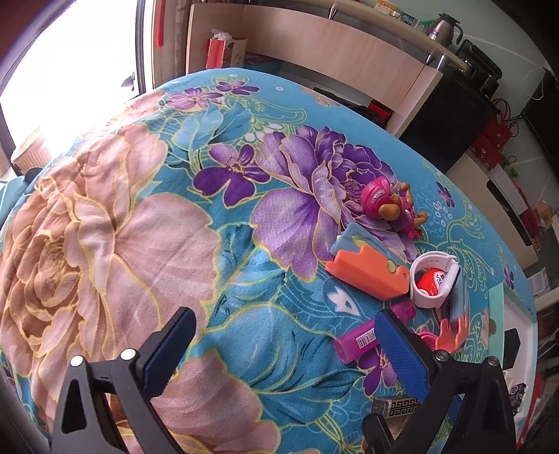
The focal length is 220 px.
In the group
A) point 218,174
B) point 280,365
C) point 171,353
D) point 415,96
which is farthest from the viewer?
point 415,96

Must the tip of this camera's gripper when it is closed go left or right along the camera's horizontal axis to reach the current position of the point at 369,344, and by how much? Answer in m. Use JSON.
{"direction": "right", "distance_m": 0.060}

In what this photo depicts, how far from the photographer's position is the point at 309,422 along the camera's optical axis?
0.104 m

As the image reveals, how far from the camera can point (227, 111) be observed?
0.728 feet

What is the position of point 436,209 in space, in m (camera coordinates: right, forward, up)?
(0.211, 0.239, 0.052)

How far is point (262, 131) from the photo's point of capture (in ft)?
0.709

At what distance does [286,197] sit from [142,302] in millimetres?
140

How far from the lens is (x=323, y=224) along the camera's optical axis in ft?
0.577

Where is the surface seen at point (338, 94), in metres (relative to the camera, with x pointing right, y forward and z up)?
(0.383, 1.203, 1.069)

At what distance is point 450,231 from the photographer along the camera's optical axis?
0.752 ft

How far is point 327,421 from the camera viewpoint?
10.6 centimetres

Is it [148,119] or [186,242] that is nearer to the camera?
[186,242]

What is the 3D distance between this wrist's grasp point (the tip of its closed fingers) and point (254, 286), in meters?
0.022

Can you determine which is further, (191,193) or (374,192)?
(374,192)

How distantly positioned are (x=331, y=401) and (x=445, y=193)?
331 millimetres

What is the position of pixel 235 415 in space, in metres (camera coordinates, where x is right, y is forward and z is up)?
(-0.029, 0.098, -0.102)

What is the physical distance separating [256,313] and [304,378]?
0.053m

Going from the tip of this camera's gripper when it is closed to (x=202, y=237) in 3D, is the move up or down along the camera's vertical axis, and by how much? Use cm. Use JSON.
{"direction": "up", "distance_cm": 4.1}

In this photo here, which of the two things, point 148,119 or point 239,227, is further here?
point 148,119

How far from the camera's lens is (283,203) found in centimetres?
17.8

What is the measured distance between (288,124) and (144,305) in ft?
0.804

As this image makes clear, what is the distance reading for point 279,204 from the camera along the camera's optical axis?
0.577ft

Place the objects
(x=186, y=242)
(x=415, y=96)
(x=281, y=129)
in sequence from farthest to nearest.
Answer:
(x=415, y=96)
(x=281, y=129)
(x=186, y=242)

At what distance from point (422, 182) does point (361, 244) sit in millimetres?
198

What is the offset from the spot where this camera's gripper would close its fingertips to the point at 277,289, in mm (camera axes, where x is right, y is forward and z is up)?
(-4, 12, 6)

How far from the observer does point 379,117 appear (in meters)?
1.061

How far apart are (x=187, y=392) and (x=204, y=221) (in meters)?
0.118
